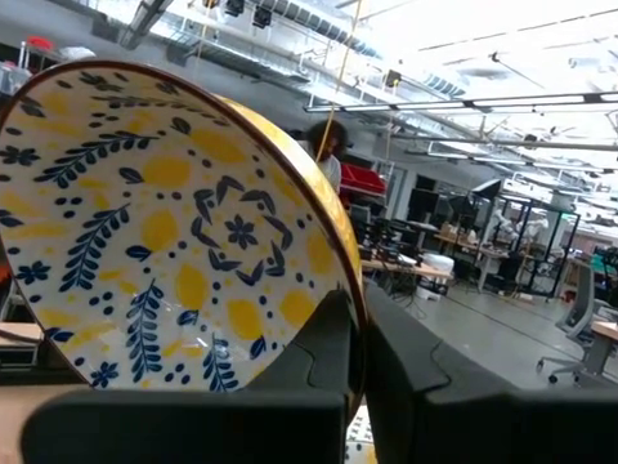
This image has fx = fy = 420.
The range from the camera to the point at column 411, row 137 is 18.1 ft.
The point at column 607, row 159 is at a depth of 16.1 ft.
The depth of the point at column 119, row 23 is 13.8 ft.
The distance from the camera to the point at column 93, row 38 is 14.1 ft.
